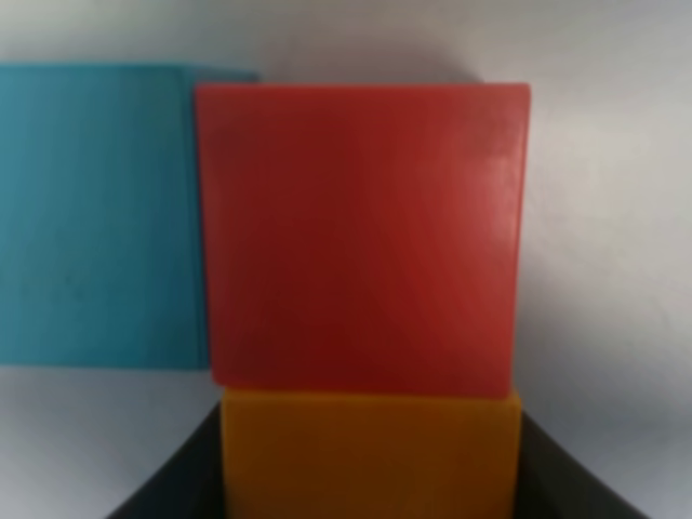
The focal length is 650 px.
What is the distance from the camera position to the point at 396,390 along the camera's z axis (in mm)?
91

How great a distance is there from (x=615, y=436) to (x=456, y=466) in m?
0.056

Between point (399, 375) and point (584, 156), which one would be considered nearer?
point (399, 375)

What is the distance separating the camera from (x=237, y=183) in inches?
3.42

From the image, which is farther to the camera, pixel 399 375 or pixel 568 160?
pixel 568 160

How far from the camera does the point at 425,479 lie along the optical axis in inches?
3.69

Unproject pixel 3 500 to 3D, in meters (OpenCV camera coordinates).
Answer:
(-0.077, 0.052, 0.146)

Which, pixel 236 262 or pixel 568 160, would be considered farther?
pixel 568 160

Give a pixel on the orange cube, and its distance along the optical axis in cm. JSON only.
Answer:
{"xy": [368, 455], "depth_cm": 9.2}

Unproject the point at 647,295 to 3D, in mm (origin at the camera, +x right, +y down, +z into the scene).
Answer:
(57, 6, 128)

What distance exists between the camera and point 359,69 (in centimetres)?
12.1

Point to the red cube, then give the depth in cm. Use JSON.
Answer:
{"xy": [362, 231], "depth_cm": 8.7}

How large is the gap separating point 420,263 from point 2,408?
4.06 inches

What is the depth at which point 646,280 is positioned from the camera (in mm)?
127

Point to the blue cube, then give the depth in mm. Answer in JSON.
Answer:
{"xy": [98, 216], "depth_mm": 95}

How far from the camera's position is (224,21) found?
0.398ft

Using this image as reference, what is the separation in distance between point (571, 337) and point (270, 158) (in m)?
0.076

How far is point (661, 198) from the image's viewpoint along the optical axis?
123mm

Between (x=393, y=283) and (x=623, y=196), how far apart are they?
59 millimetres

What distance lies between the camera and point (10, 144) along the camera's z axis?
0.308 feet
